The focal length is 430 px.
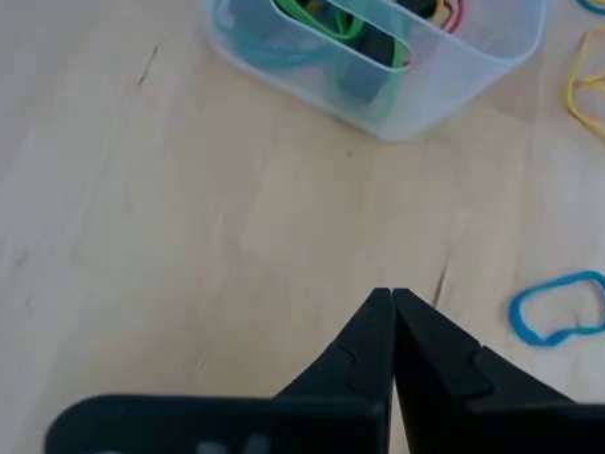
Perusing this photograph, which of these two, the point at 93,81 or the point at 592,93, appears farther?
the point at 592,93

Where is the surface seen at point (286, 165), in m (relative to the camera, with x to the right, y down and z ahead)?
(-0.007, -0.029, 0.205)

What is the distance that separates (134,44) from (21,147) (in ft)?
0.22

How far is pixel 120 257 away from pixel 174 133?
5.9 cm

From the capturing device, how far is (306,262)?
0.19m

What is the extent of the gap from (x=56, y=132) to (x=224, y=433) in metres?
0.18

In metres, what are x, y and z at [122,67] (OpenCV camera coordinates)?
(-0.080, -0.071, 0.199)

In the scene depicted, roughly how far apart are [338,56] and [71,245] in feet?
0.43

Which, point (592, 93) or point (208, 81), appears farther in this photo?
point (592, 93)

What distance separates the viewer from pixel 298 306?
0.19 meters

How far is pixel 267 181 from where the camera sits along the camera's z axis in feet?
0.66

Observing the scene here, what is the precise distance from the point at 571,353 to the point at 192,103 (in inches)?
9.02

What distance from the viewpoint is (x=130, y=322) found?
17.0cm

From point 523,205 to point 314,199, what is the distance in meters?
0.12

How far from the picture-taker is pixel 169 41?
0.21m

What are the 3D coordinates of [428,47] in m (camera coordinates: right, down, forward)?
(0.046, -0.065, 0.153)

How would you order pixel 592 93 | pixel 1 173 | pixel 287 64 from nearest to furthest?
pixel 1 173 < pixel 287 64 < pixel 592 93

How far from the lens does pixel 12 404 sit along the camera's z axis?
6.06 inches

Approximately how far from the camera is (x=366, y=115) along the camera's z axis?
213 millimetres

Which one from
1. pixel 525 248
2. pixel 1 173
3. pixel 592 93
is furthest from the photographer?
pixel 592 93

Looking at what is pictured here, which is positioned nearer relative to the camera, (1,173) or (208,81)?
(1,173)

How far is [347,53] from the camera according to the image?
0.17 metres

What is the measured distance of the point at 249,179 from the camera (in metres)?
0.20
